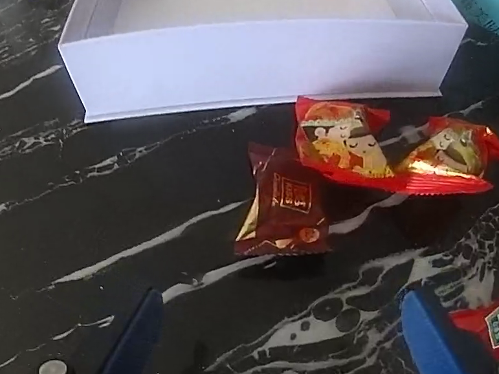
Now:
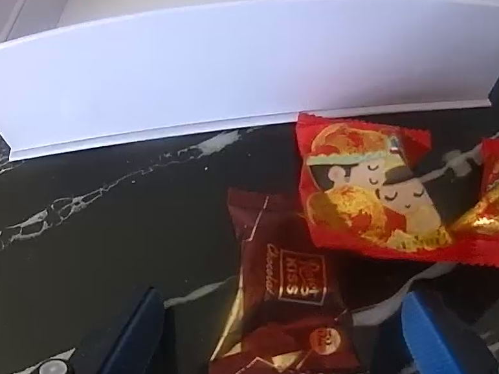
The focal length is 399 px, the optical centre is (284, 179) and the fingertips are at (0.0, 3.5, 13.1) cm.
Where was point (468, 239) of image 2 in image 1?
[405, 175]
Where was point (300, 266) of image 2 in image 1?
[294, 188]
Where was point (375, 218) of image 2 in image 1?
[343, 158]
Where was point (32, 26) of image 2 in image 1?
[99, 25]
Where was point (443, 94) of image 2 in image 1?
[403, 86]
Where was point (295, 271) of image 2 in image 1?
[291, 190]
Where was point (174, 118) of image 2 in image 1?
[209, 97]
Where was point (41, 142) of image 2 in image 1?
[111, 109]
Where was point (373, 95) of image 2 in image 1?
[352, 86]
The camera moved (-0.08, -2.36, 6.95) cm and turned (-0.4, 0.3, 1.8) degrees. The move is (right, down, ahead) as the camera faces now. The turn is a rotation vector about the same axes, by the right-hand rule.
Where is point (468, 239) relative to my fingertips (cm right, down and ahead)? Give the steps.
Match in image 1: (405, 175)
Lens distortion: significant, but it mostly cancels in the depth
Without the rotation = (405, 175) rotated by (0.4, -0.3, -1.8) degrees = (403, 168)
Parallax in y = 168 - 239 = -71 px
Pixels from centre = 168 - 179 = -11 px
Depth = (focal length × move down - pixels from centre × move ahead) / parallax = (399 × (-2.36) - (-11) × 6.95) / (-71) = (-941.64 - (-76.45)) / (-71) = -865.19 / (-71) = 12.2 cm
Right of the camera ≈ 6.1 cm
Down from the camera ≈ 2.0 cm
Offset = (right, down, depth) - fingertips = (6.1, 2.0, 12.2) - (0.0, 3.5, 13.1) = (6.1, -1.5, -0.9) cm
Would closing now pinch that exact spot? no
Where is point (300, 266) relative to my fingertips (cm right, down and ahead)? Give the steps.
Match in image 1: (294, 188)
Lens distortion: small
Without the rotation = (294, 188) rotated by (0.4, -0.3, -1.8) degrees = (292, 185)
Parallax in y = 185 - 266 = -81 px
Pixels from centre = 185 - 179 = 6 px
Depth = (focal length × move down - pixels from centre × move ahead) / parallax = (399 × (-2.36) - 6 × 6.95) / (-81) = (-941.64 - 41.7) / (-81) = -983.34 / (-81) = 12.1 cm
Right of the camera = (x - centre x) × depth / focal length = (300 - 284) × 12.1 / 399 = 0.5 cm
Down from the camera = (y - centre y) × depth / focal length = (266 - 179) × 12.1 / 399 = 2.6 cm
Offset = (right, down, depth) - fingertips = (0.5, 2.6, 12.1) - (0.0, 3.5, 13.1) = (0.5, -0.9, -1.0) cm
Would closing now pinch that exact spot? maybe
